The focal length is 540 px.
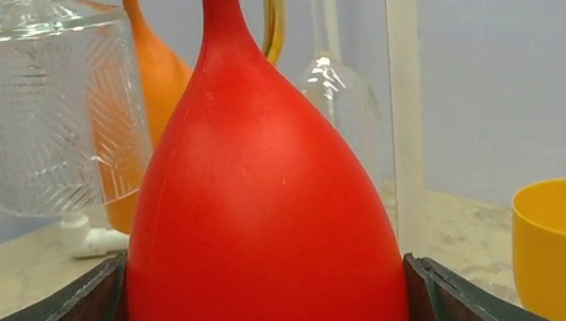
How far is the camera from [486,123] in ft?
2.234

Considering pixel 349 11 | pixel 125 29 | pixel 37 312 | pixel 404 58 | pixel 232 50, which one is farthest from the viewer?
pixel 349 11

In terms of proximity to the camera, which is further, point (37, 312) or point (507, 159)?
point (507, 159)

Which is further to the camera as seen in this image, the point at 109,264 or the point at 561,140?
the point at 561,140

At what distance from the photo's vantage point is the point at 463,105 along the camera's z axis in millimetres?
694

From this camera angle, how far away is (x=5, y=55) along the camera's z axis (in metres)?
0.189

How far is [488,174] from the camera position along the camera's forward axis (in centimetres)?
69.7

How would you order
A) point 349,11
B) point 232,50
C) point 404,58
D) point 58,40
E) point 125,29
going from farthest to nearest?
point 349,11, point 404,58, point 125,29, point 58,40, point 232,50

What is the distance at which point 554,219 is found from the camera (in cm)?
35.1

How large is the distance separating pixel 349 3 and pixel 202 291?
0.717 metres

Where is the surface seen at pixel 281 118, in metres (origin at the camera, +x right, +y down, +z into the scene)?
(0.000, -0.009, 0.117)

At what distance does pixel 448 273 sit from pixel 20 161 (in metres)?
0.159

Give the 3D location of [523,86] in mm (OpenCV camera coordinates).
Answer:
(284, -88, 635)

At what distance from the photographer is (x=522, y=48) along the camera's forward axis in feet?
2.050

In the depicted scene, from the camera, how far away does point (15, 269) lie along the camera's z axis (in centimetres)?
66.1

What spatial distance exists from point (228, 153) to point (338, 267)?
0.033 m

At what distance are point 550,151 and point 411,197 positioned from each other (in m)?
0.277

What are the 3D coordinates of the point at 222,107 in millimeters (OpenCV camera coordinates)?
(-13, -12, 117)

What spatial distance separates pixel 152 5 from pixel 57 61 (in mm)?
724

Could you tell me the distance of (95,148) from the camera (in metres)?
0.207

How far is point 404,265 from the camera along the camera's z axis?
0.440ft

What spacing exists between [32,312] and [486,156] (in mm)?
672

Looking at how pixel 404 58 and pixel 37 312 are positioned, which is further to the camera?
pixel 404 58
